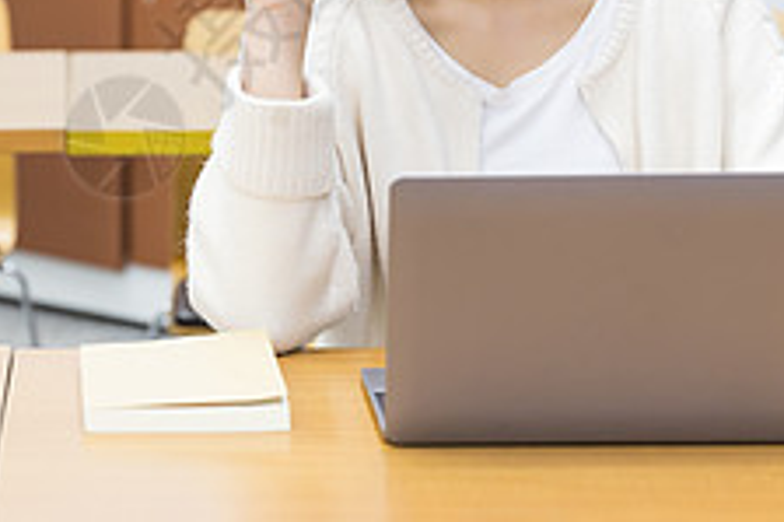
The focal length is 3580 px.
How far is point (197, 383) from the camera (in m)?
2.889
